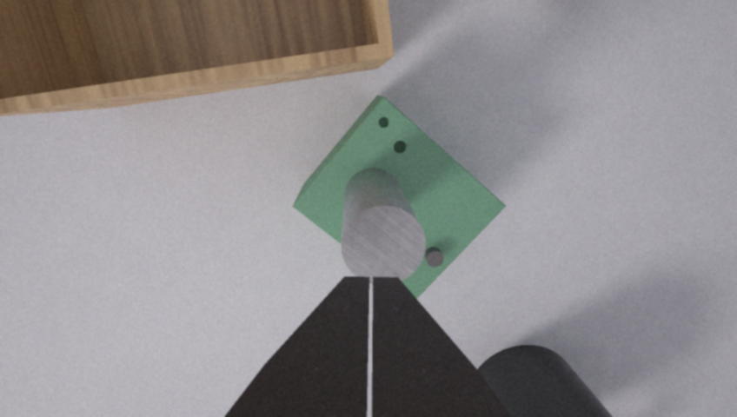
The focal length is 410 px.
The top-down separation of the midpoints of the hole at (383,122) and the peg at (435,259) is 7 centimetres.
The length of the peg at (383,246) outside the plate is 7 centimetres.
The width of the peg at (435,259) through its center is 1 centimetre.
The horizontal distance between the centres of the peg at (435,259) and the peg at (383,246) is 4 centimetres.
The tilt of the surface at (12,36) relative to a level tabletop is 90 degrees.
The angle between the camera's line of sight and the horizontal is 74 degrees.
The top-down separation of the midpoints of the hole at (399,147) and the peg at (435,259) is 6 centimetres.
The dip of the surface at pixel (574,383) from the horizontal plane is 88 degrees.
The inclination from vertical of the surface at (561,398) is 1 degree.
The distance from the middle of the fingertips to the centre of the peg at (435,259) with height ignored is 5 centimetres.
